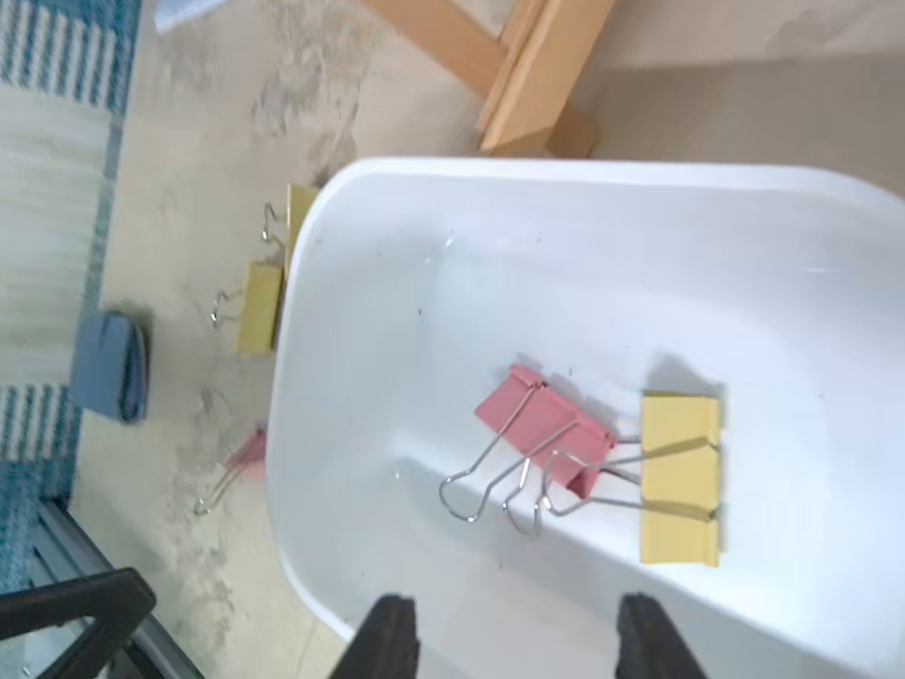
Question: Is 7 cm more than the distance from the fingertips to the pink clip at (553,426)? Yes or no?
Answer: no

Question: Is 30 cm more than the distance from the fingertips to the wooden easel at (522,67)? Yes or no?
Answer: yes

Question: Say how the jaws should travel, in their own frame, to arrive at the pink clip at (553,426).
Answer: 1.4 cm to the right, 6.9 cm down, 13.3 cm forward

